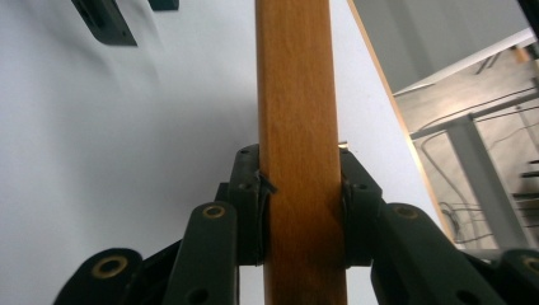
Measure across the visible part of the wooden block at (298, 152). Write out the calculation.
Real size: about 2.4 cm
Edge pixels: (260, 154), (338, 150)
Apparent size = sqrt((338 - 260)^2 + (154 - 150)^2) = 78 px
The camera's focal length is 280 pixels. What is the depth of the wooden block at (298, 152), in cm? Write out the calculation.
Depth = focal length * real size / apparent size = 280 * 2.4 / 78 = 8.6 cm
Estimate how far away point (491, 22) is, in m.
1.309
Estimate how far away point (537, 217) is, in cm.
279.4
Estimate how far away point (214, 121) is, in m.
0.231
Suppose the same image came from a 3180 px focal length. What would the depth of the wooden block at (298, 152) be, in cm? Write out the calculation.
Depth = focal length * real size / apparent size = 3180 * 2.4 / 78 = 97.8 cm
